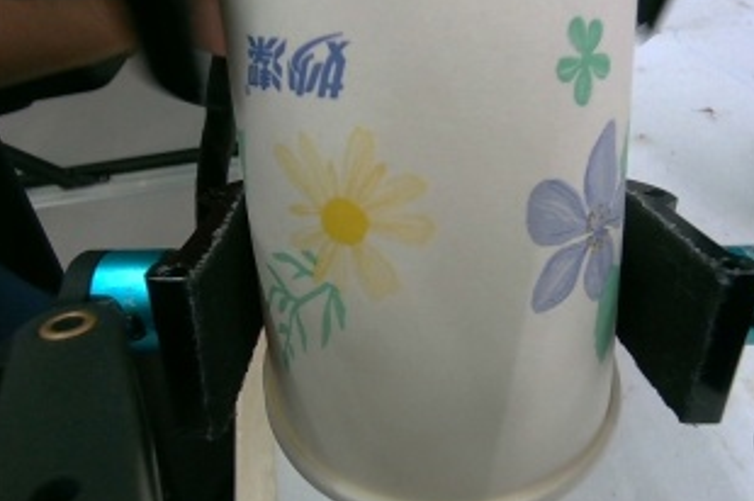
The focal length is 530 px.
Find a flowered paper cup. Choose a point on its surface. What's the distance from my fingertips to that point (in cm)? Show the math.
Where the fingertips would meet: pixel (430, 273), depth ≈ 11.2 cm
Flowered paper cup: pixel (434, 66), depth ≈ 6.5 cm
Ahead = object depth - fingertip depth = 6.5 - 11.2 = -4.7 cm
Right of the fingertips ≈ -0.3 cm
Down from the fingertips ≈ -2.8 cm
Distance = √(ahead² + right² + down²) = √((-4.7)² + (-0.3)² + (-2.8)²) = 5.5 cm
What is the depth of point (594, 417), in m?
0.090
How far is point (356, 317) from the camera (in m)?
0.077
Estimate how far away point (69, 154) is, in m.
1.530
